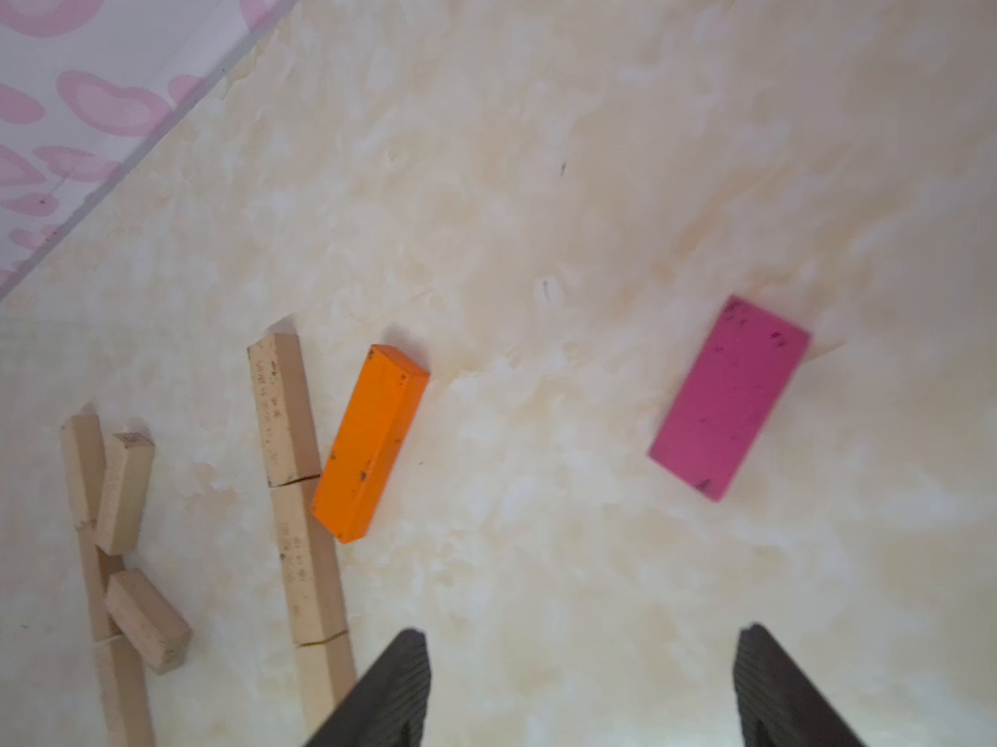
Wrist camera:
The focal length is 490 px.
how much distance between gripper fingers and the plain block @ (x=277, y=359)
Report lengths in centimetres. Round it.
About 24 centimetres
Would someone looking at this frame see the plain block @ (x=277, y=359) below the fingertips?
No
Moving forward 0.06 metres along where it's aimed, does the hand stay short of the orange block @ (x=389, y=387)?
Yes
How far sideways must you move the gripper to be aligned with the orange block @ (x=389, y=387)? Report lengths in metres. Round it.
Left by 0.09 metres
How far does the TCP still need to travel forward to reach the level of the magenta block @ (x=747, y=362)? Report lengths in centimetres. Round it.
About 8 centimetres
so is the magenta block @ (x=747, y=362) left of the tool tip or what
No
